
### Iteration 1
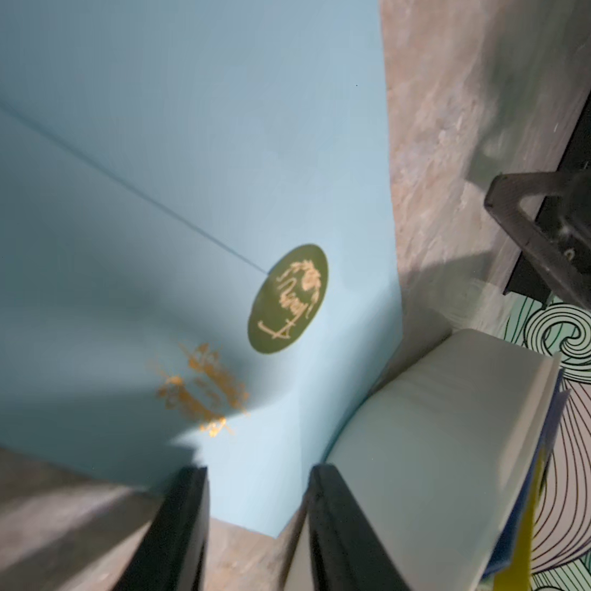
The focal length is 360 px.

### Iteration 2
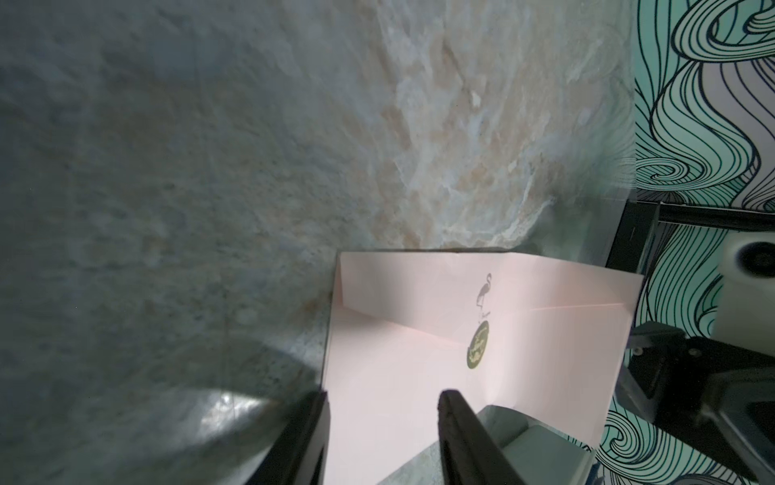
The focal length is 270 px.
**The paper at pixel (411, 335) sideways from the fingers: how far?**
right by 1.4cm

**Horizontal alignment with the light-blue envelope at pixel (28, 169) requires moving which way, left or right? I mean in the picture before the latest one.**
left

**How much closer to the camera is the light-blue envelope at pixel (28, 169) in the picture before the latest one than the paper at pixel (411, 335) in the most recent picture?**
8.3cm

